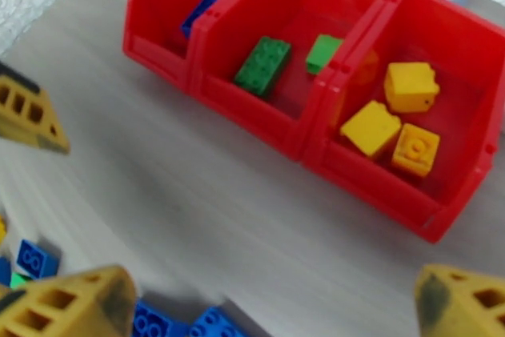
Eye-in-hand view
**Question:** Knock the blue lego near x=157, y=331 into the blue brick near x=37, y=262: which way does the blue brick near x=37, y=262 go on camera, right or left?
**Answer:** left

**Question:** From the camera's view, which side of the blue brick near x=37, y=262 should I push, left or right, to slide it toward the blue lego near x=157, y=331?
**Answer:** left

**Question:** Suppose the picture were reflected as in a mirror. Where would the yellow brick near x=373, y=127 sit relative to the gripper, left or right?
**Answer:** left

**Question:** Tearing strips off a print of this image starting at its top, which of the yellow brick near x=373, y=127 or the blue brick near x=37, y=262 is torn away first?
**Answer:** the yellow brick

